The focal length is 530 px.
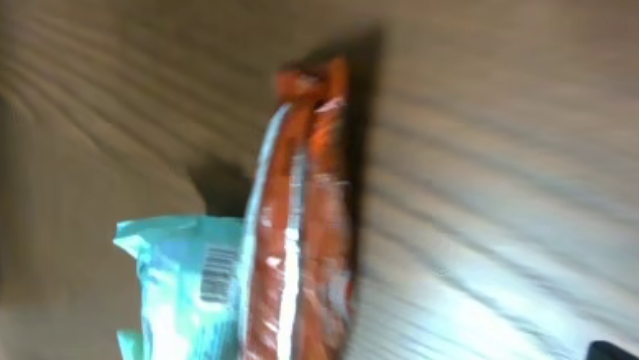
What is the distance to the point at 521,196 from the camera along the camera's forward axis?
173 mm

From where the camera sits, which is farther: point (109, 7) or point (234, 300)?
point (109, 7)

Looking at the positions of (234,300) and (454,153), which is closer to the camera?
(454,153)

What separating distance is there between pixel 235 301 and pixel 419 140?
0.331 feet

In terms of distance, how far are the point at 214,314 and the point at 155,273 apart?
0.101 feet

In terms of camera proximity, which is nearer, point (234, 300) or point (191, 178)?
point (234, 300)

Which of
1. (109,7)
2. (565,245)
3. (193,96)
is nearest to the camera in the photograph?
(565,245)

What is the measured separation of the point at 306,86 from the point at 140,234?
10.4 centimetres

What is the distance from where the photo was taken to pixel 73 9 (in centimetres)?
30.5

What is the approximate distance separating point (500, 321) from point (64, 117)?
0.28 metres

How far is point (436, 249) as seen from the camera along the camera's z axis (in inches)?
7.68

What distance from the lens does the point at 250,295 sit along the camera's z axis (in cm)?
21.4

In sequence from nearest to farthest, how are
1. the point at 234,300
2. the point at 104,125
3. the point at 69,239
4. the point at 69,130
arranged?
the point at 234,300
the point at 104,125
the point at 69,130
the point at 69,239

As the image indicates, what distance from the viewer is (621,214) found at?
6.15 inches

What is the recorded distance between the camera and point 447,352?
199 millimetres

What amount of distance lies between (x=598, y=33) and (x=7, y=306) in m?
0.47

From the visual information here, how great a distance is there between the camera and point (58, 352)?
40.1 cm

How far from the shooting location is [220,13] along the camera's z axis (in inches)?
9.39

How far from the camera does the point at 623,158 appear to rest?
0.15 m

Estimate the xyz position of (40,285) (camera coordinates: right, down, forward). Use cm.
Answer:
(-21.0, 7.9, 39.7)

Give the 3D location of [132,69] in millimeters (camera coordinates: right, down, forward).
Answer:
(-98, -57, 283)

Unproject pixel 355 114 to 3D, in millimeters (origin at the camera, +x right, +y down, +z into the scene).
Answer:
(14, -25, 205)

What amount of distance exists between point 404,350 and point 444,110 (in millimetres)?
96
